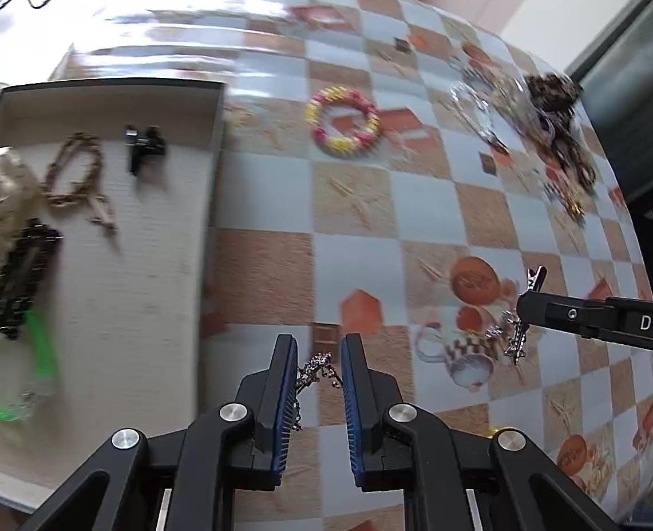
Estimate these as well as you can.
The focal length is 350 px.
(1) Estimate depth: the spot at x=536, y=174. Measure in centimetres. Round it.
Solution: 35 cm
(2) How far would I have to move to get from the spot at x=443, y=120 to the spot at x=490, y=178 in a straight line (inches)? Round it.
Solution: 3 in
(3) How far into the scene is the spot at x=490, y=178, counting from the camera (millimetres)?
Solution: 320 mm
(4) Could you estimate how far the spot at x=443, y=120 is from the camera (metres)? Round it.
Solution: 0.33 m
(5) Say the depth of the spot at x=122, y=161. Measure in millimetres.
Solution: 217 mm
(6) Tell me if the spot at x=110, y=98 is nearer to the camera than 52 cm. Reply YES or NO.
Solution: YES
